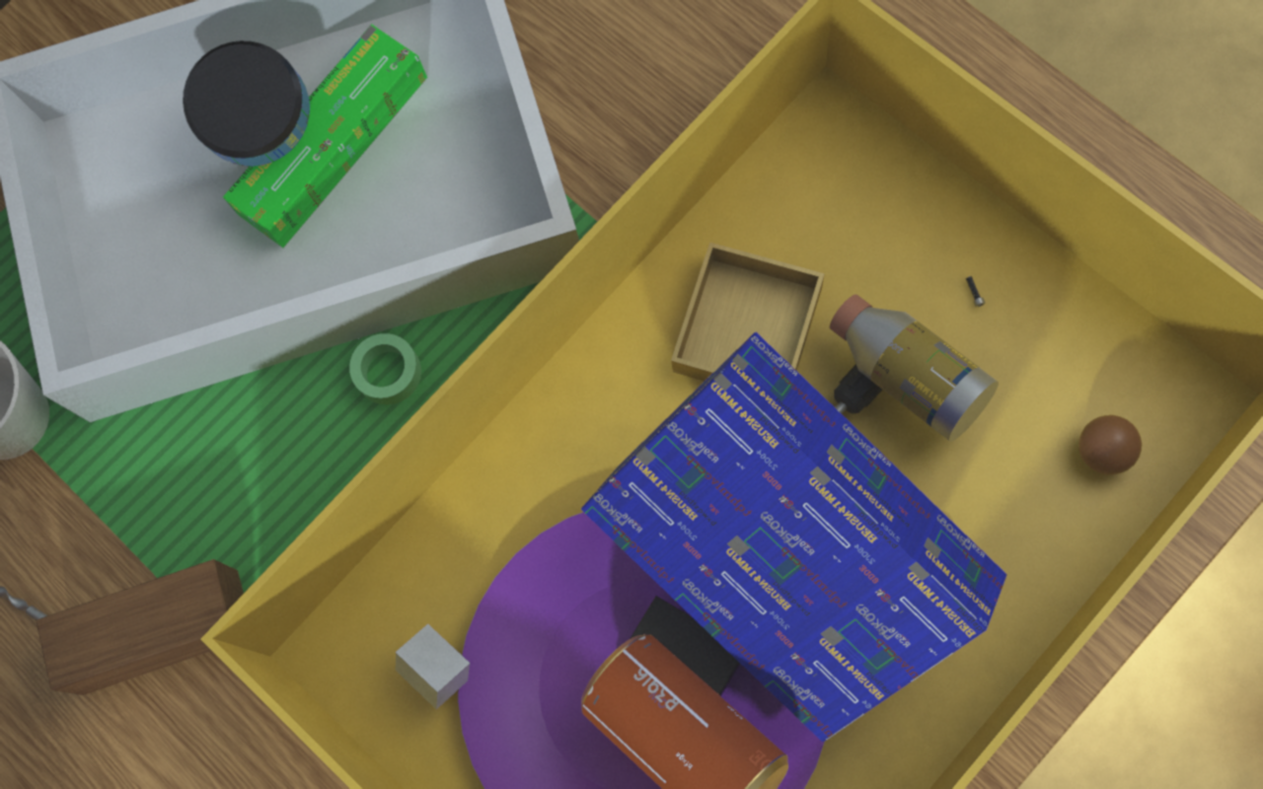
Roughly how far is the ball located at (1110, 445) from the can located at (246, 103) in the actual scene? Answer: 64.2 cm
the depth at the can located at (246, 103)? Answer: 105.1 cm
Is the bolt located at (975, 293) further away from the camera than the spot at pixel (1207, 584)? Answer: no
how far is it the spot at pixel (979, 261) to the bolt located at (975, 293) Answer: 2.7 cm
